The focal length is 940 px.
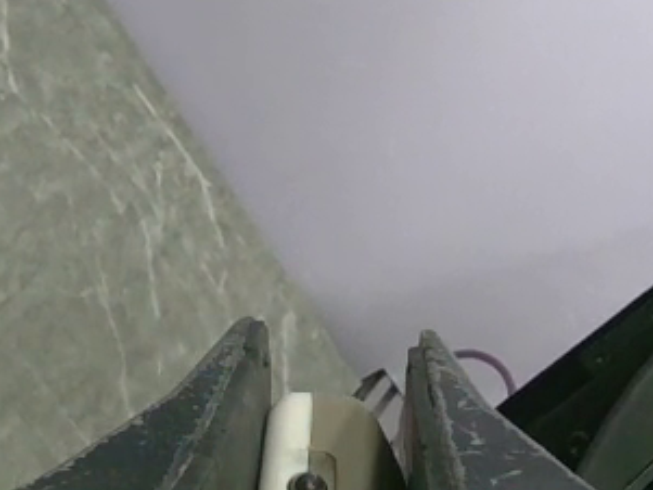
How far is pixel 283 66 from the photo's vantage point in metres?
0.798

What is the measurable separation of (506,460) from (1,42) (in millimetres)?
631

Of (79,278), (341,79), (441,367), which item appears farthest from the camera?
(341,79)

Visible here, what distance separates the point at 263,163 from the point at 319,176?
0.053 metres

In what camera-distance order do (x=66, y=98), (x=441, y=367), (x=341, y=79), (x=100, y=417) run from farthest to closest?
(x=341, y=79)
(x=66, y=98)
(x=100, y=417)
(x=441, y=367)

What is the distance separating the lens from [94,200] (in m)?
0.640

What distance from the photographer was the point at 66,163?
64.1cm

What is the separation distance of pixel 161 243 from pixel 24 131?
12.2 cm

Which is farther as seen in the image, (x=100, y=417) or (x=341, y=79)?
(x=341, y=79)

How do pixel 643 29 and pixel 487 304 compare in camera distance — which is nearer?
pixel 643 29

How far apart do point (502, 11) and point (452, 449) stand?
0.674m

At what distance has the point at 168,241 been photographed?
2.256 feet

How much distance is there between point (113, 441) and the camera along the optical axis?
0.323 ft

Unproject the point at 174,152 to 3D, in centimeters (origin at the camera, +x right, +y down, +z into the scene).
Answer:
(-12.1, -7.4, 76.3)

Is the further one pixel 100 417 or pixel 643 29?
pixel 643 29

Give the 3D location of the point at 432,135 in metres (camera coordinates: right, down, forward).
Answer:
(0.088, -0.090, 0.767)

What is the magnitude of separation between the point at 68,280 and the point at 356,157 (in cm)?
29.7

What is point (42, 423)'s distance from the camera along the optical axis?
0.504 meters

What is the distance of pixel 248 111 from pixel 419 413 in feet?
2.354

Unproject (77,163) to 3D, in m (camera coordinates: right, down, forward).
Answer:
(-0.169, -0.056, 0.649)

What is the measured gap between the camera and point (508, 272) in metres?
0.771

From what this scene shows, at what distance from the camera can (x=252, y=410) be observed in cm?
11.6

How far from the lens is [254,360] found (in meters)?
0.128
